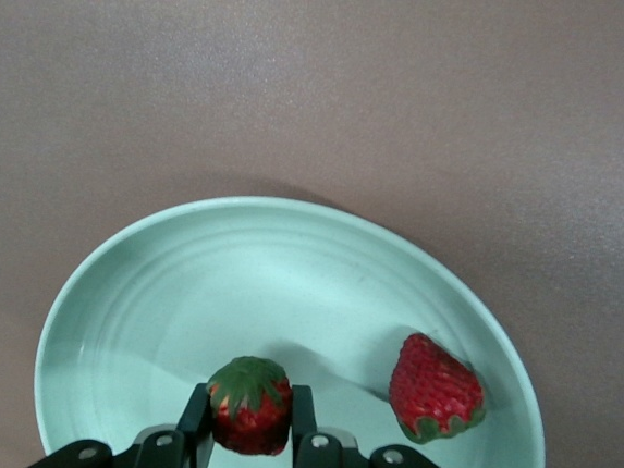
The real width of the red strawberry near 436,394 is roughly 1.2 inches.
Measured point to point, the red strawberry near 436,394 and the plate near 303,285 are 2.4 inches apart.
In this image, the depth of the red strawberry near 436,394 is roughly 5.5 inches.
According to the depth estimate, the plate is 6.5 inches from the camera.
